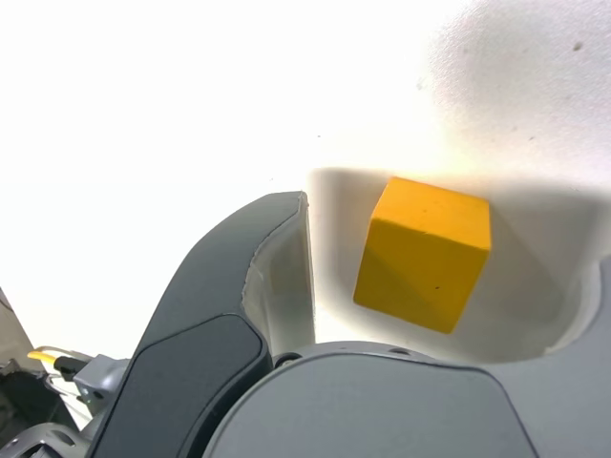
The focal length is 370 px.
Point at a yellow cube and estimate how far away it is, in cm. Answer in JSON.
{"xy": [426, 251], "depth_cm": 12.7}
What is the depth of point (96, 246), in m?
0.26
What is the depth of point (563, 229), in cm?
14.3
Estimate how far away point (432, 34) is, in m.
0.13
